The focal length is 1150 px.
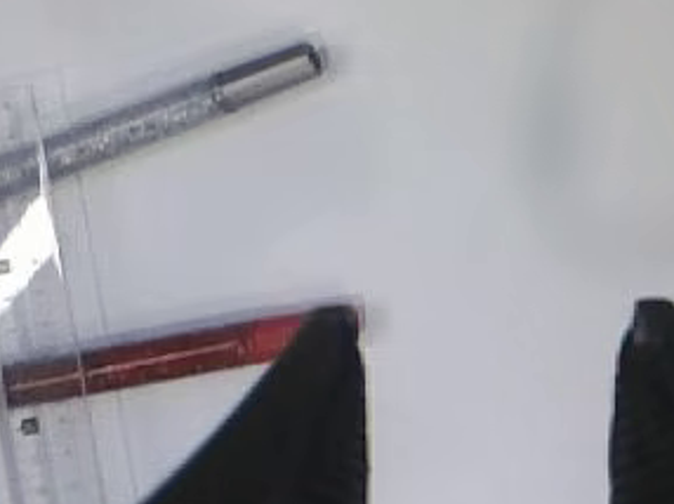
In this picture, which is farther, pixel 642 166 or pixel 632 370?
pixel 642 166

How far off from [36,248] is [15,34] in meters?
0.071

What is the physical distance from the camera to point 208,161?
1.238ft

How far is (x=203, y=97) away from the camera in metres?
0.366

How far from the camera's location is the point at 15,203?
39.0 centimetres

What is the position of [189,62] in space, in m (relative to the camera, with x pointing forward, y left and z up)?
(0.377, 0.047, 0.061)

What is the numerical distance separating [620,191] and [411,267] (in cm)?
6.9

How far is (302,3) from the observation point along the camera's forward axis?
36.6 cm

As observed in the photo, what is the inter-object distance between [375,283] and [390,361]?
24 mm

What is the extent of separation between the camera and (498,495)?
360 millimetres

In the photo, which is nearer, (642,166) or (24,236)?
(642,166)

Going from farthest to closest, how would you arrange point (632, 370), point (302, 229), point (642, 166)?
point (302, 229) → point (642, 166) → point (632, 370)

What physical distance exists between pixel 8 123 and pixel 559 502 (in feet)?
0.689

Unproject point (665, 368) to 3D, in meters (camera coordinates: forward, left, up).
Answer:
(0.100, -0.028, -0.010)

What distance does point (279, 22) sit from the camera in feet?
1.208

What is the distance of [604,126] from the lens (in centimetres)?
34.2

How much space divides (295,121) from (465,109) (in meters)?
0.055

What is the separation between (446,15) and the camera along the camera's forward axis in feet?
1.159

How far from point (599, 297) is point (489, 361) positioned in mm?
39

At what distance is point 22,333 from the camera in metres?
0.393

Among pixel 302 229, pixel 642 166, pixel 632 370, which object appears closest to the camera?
pixel 632 370

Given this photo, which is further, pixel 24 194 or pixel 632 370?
pixel 24 194

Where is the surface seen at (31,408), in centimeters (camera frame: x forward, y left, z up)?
(39.0, 9.4, -4.7)
